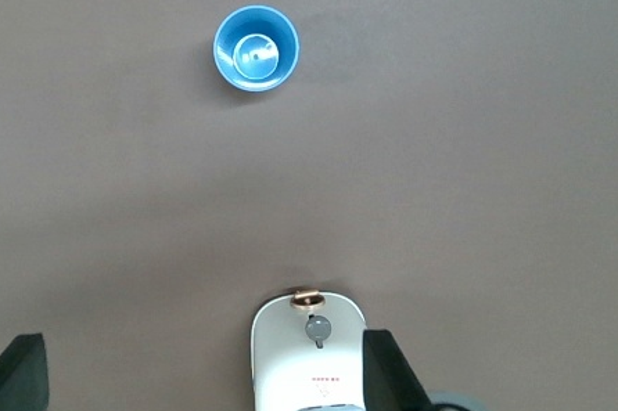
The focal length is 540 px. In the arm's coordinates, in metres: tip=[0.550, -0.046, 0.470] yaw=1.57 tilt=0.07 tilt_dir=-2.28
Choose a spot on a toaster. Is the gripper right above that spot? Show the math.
Toaster: pixel (311, 386)
Where the gripper would land: (249, 168)
Gap right in the picture ~ 0.058 m
Gap up in the picture ~ -0.180 m
Picture right, in the arm's axes = (cos(yaw), sin(yaw)) = (cos(1.57), sin(1.57)) = (0.001, 1.000)
Picture up, in the arm's axes = (-sin(yaw), cos(yaw)) = (-1.000, 0.001)
Move = gap right * picture right + gap up * picture up = 0.058 * (0.001, 1.000) + (-0.180) * (-1.000, 0.001) = (0.180, 0.058) m
Target = tip + move = (0.550, -0.046) + (0.180, 0.058) = (0.730, 0.012) m
Distance to move = sqrt(0.180**2 + 0.058**2) = 0.189 m
Lined up (within 0.02 m)? 0.189 >= 0.02, so no
